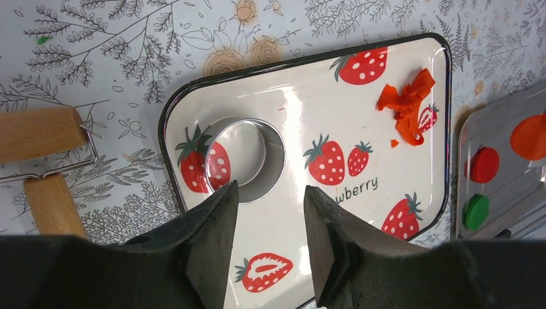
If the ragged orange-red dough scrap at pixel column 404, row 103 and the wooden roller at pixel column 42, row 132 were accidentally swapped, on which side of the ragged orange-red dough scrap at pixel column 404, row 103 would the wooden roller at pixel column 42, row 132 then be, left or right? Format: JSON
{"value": "right"}
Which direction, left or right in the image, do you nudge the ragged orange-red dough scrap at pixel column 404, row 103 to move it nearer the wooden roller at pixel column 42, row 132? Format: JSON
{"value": "left"}
